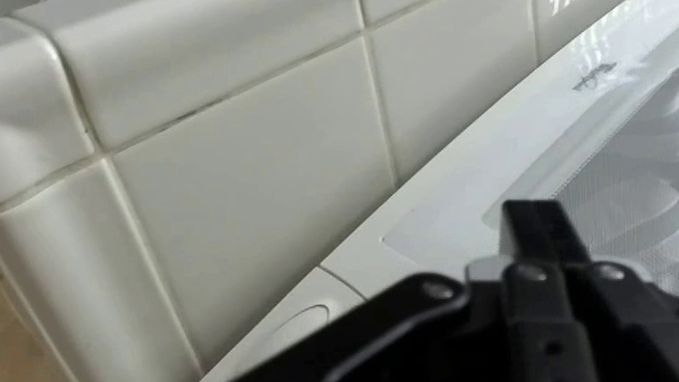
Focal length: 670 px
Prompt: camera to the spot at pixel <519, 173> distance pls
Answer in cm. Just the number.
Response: 37.1

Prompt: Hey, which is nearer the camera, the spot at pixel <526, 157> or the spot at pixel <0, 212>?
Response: spot at pixel <0, 212>

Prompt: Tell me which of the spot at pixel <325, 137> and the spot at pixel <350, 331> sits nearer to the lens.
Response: spot at pixel <350, 331>

